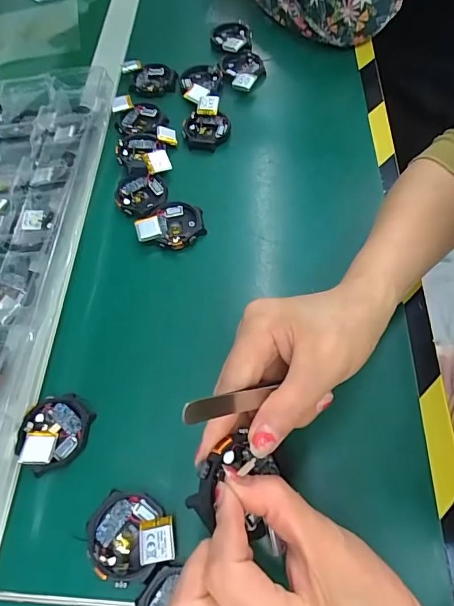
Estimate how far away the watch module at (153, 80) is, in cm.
46.3
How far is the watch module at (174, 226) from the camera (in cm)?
37.1
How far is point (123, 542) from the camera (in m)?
0.253
